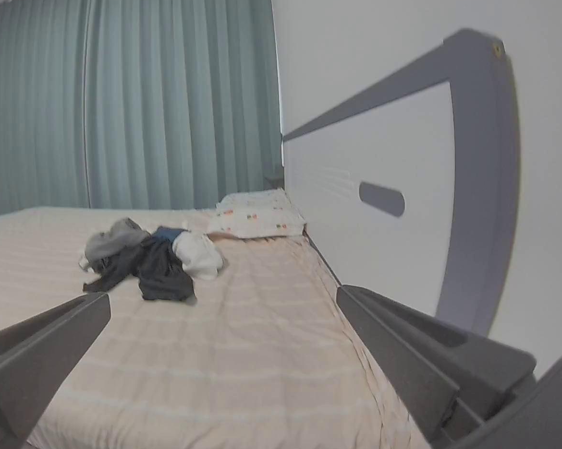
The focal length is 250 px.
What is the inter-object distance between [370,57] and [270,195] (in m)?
1.142

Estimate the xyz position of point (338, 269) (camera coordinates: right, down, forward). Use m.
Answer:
(0.144, 0.114, 0.644)

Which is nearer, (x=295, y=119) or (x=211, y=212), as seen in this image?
(x=295, y=119)

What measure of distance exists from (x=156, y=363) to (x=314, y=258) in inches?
21.92

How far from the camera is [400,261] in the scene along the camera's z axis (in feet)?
1.175

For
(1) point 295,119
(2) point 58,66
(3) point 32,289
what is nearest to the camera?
(3) point 32,289

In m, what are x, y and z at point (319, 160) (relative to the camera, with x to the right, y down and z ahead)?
(0.122, -0.191, 0.764)

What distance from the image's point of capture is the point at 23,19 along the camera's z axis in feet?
3.604

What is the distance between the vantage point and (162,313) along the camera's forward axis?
532mm

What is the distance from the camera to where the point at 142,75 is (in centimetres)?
156.1

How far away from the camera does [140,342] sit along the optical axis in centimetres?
42.9

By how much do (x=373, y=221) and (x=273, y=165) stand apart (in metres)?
1.603

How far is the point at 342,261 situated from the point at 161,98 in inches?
72.49

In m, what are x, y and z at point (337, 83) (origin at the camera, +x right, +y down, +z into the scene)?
(0.147, -0.319, 0.528)

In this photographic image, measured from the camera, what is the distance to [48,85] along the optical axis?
4.649ft

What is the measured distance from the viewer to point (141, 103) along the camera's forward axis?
5.339 feet

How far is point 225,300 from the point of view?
0.611m

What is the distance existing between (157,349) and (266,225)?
68.6 cm

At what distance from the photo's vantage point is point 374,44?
334 millimetres

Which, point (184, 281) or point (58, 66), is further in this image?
point (58, 66)

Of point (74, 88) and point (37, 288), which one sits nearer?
point (37, 288)

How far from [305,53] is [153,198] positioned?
1636mm

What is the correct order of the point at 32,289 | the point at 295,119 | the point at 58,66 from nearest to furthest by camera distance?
the point at 32,289 < the point at 295,119 < the point at 58,66
